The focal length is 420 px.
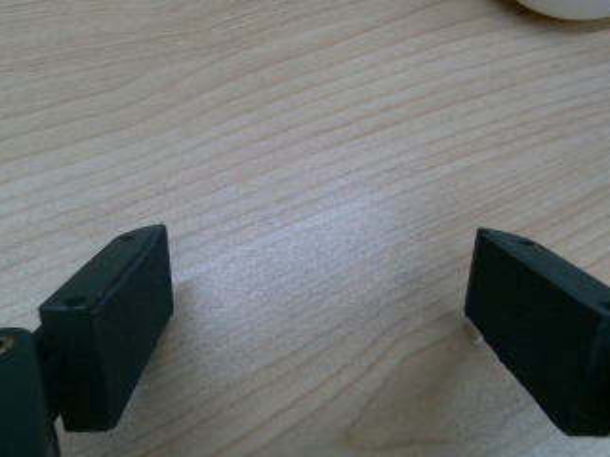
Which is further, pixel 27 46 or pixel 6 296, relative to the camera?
pixel 27 46

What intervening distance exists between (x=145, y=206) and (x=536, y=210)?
5.83 inches

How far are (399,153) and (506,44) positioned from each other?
0.10 metres

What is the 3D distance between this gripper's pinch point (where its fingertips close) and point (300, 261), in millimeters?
31

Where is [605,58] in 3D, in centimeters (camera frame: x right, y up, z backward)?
(15.0, 8.6, -21.5)

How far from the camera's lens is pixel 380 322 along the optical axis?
13.8 cm

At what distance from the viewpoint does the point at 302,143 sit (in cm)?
16.8

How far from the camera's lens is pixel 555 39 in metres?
0.22

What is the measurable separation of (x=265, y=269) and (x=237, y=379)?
0.04 metres

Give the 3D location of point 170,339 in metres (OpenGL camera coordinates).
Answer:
(-0.042, -0.035, -0.126)

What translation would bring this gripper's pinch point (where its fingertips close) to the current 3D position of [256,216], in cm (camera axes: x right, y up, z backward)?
(-2.1, 1.2, -3.7)

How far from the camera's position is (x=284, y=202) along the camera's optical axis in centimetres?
15.4

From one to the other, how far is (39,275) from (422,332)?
126 mm

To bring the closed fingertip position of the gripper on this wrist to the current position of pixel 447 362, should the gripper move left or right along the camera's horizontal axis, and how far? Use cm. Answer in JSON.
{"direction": "right", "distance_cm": 4.2}

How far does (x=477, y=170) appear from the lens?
0.17 meters

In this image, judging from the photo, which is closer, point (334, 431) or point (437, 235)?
point (334, 431)

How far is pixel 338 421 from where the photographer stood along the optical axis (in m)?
0.12

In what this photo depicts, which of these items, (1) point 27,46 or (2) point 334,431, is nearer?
(2) point 334,431

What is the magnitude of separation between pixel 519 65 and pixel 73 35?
0.21 metres

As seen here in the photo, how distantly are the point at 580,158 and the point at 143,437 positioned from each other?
0.20 m

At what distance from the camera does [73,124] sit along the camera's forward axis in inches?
6.24

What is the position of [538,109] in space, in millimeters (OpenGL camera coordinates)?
(105, 54, -192)

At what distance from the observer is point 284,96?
0.589ft

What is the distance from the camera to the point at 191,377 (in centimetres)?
12.2

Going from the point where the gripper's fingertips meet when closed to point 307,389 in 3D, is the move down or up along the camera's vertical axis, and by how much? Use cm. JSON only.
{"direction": "down", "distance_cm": 4.1}
